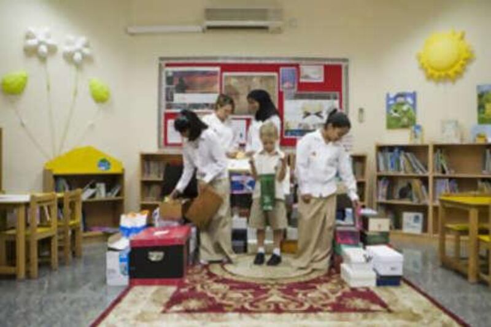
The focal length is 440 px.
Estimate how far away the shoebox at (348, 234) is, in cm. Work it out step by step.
Edge pixels: (334, 236), (360, 236)
Actual span ≈ 22.4 cm
Span in the image = 360 - 334 = 26 px
Depth = focal length * actual span / span in the image = 440 * 22.4 / 26 = 379.1 cm
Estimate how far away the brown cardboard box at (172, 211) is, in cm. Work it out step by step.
Edge pixels: (159, 206), (189, 206)
Actual span ≈ 28.4 cm
Span in the image = 189 - 159 = 30 px
Depth = focal length * actual span / span in the image = 440 * 28.4 / 30 = 416.5 cm
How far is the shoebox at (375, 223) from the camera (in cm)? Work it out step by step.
Edge pixels: (363, 224), (390, 224)
Actual span ≈ 25.5 cm
Span in the image = 390 - 363 = 27 px
Depth = focal length * actual span / span in the image = 440 * 25.5 / 27 = 415.6 cm
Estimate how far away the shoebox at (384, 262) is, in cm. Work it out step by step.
Edge pixels: (370, 261), (403, 261)
Actual span ≈ 25.6 cm
Span in the image = 403 - 370 = 33 px
Depth = focal length * actual span / span in the image = 440 * 25.6 / 33 = 341.3 cm
